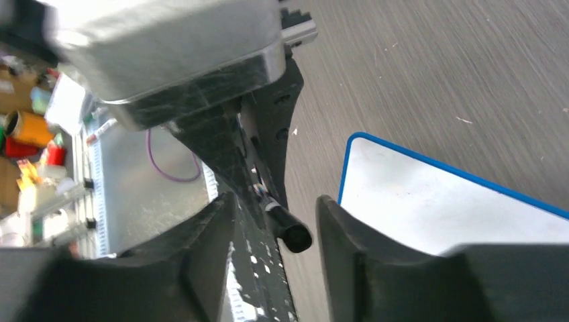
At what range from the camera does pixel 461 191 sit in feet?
0.987

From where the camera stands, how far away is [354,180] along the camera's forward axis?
39.4 cm

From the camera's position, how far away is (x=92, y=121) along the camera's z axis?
2.862ft

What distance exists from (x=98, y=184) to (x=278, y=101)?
85.1cm

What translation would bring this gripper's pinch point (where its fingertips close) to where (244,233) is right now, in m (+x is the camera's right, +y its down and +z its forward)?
(-0.071, 0.122, 0.440)

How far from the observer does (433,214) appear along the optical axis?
34.3cm

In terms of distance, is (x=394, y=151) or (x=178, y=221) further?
(x=178, y=221)

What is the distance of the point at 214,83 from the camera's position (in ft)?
0.343

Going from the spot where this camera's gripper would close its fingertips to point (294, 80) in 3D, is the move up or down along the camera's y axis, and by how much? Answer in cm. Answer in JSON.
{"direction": "up", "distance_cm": 5.6}

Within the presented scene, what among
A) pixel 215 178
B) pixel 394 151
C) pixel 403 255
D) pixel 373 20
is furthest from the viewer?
pixel 215 178

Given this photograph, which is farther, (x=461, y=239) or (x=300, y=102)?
(x=300, y=102)

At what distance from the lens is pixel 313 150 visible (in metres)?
0.564

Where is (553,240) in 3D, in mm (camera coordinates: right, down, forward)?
(256, 71, 270)

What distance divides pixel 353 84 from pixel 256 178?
0.447 m

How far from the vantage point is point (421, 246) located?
39.1 centimetres

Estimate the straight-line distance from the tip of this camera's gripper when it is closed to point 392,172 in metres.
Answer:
0.238

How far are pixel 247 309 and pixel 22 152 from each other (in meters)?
2.681

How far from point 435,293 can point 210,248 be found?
72 mm

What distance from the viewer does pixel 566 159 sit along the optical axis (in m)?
0.401

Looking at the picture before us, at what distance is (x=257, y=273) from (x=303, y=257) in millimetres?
100

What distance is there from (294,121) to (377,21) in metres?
0.248

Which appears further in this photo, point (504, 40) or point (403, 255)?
point (504, 40)

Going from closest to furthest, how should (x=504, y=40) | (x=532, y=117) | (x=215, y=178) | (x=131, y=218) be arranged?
(x=532, y=117) → (x=504, y=40) → (x=215, y=178) → (x=131, y=218)

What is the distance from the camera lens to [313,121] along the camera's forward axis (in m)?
0.575

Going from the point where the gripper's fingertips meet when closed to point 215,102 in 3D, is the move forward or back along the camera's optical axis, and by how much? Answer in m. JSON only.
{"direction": "back", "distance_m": 0.038}

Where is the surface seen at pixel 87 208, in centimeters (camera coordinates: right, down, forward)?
(-54.8, 12.4, 81.4)

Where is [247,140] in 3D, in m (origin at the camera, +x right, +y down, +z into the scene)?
(-0.018, -0.013, 0.156)
